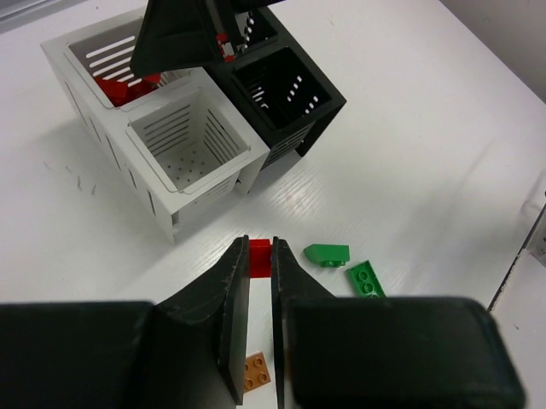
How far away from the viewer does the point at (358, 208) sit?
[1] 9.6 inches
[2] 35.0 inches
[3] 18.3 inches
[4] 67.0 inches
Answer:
3
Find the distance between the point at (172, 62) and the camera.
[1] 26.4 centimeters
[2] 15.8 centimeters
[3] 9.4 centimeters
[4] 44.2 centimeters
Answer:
1
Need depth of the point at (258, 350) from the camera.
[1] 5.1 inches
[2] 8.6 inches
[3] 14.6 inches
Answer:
3
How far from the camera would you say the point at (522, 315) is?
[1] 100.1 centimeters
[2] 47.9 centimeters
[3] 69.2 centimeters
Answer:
2
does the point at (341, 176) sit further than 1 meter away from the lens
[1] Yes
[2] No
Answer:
2
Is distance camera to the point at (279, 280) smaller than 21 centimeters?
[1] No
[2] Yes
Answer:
2
